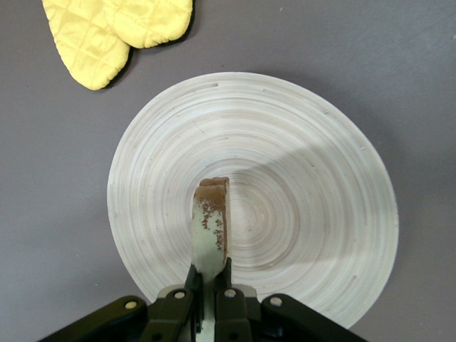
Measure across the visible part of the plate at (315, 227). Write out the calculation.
Physical span ~ 29.5 cm
Edges: (109, 175), (397, 213)
Span in the image = sqrt((397 - 109)**2 + (213 - 175)**2) = 290 px
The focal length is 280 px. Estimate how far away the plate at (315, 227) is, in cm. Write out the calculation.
Distance from the camera = focal length * physical span / span in the image = 280 * 29.5 / 290 = 28.5 cm
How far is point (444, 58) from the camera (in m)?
0.234
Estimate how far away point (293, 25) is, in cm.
26.5
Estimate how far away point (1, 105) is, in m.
0.401
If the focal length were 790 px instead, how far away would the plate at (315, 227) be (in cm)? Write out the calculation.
Distance from the camera = focal length * physical span / span in the image = 790 * 29.5 / 290 = 80.4 cm
